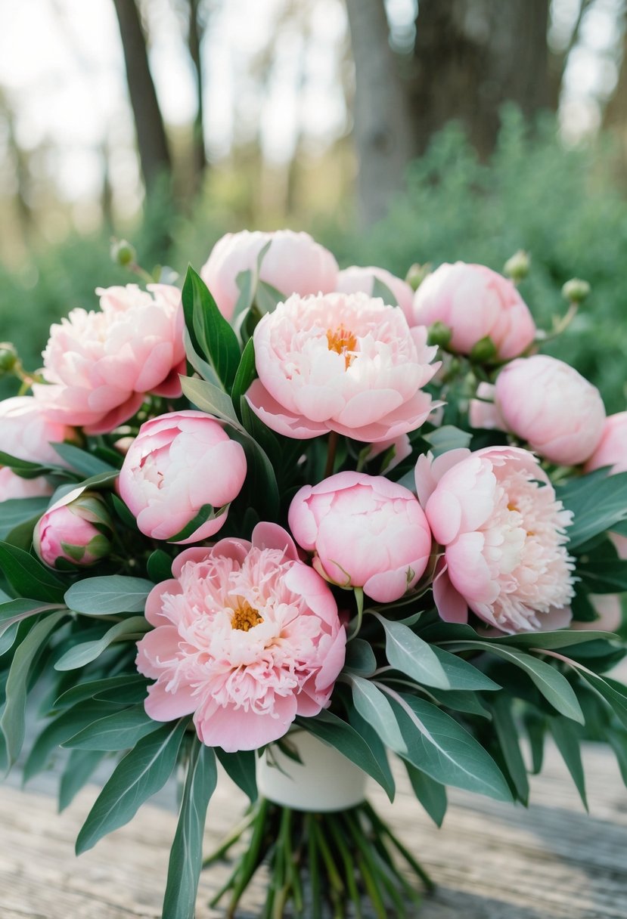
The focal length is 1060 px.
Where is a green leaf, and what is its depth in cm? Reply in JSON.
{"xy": [537, 676], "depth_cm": 56.2}
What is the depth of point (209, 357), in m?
0.612
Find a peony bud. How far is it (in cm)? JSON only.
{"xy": [73, 531], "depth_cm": 59.3}
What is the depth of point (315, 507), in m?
0.570
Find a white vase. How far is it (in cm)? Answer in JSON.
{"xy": [310, 777], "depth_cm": 72.9}
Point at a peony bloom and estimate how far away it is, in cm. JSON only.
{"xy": [242, 639], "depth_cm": 54.9}
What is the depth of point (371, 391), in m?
0.558
